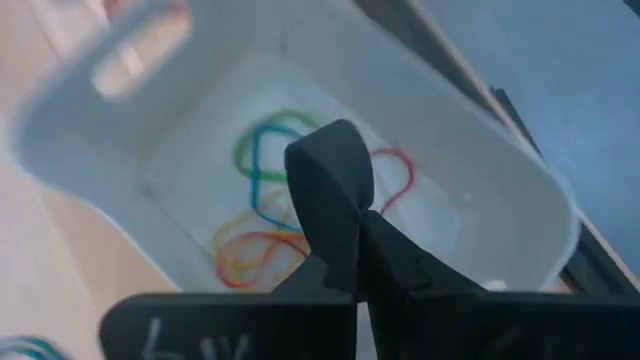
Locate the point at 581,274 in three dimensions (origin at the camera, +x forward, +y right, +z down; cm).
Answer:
(18.4, 15.0, 5.5)

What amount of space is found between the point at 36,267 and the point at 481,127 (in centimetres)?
25.4

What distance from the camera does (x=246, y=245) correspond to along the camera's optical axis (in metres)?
0.19

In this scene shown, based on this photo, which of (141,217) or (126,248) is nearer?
(141,217)

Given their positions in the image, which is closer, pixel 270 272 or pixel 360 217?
pixel 360 217

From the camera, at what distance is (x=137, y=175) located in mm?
200

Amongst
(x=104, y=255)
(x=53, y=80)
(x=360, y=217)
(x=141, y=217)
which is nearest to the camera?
(x=360, y=217)

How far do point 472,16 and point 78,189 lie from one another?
0.832ft

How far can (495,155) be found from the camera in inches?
5.37

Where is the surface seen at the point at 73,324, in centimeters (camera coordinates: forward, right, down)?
(18.7, -14.3, 8.5)

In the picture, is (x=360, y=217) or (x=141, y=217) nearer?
(x=360, y=217)

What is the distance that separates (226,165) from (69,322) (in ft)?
0.42

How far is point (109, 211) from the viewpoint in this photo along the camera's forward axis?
14.5cm

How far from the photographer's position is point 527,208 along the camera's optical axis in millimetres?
135

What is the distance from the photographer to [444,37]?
21.4cm

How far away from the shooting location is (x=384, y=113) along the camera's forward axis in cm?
18.3

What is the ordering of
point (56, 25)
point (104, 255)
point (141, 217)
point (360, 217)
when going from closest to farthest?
1. point (360, 217)
2. point (141, 217)
3. point (104, 255)
4. point (56, 25)

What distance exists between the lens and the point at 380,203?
0.20 metres

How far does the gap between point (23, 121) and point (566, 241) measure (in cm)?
21.2

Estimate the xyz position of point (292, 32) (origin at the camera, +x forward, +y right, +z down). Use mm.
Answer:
(181, -15, -82)

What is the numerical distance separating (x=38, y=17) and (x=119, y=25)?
0.495 ft

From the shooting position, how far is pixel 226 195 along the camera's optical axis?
19.9cm

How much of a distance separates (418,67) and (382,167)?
79mm
